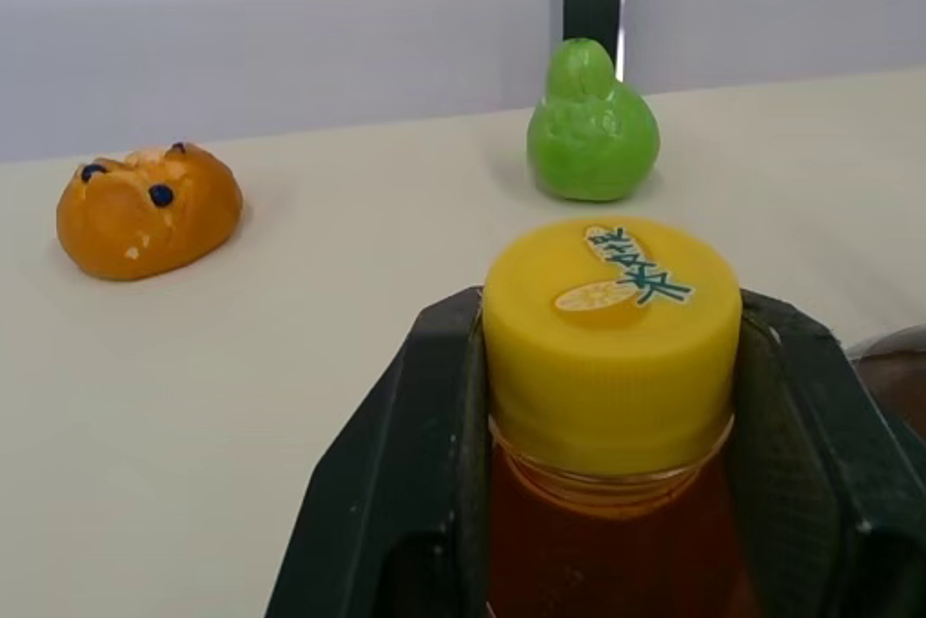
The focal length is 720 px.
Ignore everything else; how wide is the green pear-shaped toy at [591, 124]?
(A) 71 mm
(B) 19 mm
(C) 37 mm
A

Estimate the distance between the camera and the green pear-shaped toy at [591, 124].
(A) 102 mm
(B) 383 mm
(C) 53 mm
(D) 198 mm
B

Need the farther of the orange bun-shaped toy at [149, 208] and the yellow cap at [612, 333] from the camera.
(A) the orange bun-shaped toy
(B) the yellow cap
A

